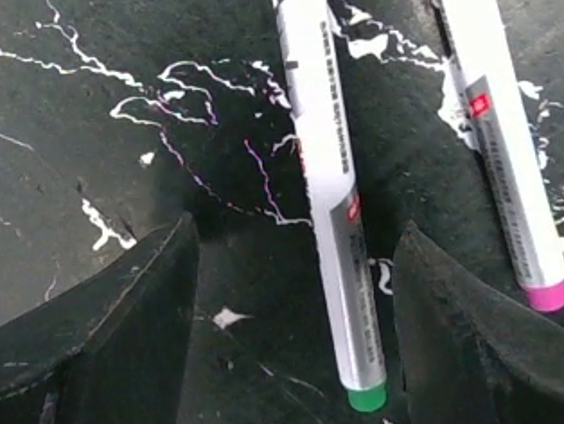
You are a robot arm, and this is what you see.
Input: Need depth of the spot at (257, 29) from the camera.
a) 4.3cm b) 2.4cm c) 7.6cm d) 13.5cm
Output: d)
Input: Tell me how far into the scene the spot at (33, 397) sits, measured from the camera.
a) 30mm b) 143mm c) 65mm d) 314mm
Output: c)
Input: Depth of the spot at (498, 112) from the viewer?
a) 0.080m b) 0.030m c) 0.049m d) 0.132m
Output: d)
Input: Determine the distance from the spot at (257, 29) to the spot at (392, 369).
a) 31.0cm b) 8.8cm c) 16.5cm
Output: b)
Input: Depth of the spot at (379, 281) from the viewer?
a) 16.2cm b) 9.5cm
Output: a)
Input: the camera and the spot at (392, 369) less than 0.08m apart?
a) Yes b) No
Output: b)
